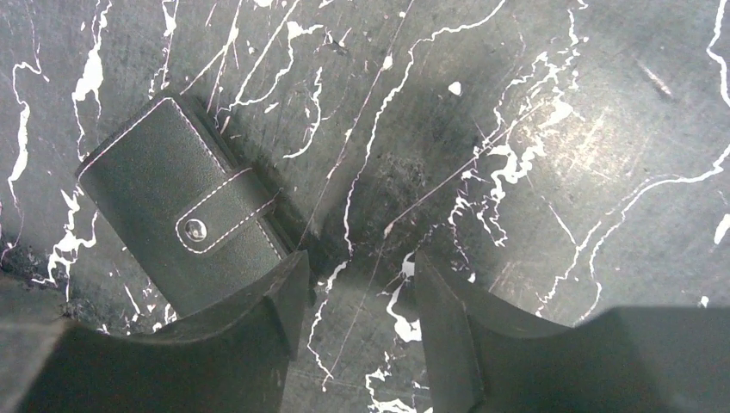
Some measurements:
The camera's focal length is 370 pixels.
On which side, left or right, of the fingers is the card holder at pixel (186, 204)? left
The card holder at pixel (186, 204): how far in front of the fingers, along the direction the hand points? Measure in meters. 0.020
